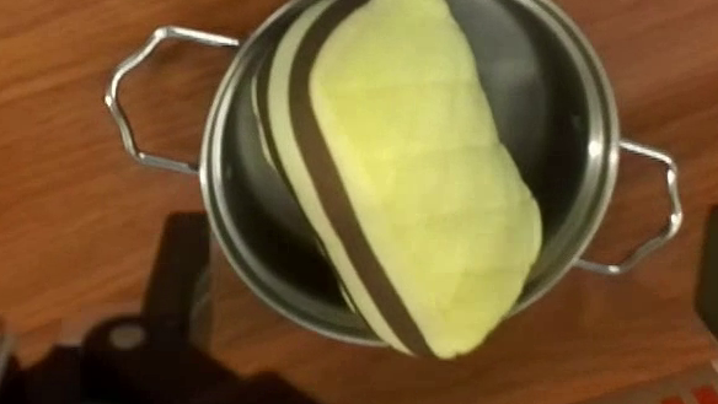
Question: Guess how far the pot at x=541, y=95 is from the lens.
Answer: 0.231 m.

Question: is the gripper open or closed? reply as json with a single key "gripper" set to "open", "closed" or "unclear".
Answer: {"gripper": "unclear"}

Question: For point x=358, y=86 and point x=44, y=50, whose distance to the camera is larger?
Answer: Point x=44, y=50.

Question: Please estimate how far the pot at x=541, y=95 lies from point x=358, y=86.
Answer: 0.055 m.

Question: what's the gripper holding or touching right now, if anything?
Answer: nothing that i can see

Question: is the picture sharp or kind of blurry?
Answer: it's a bit soft and blurry, with fine detail smeared out.

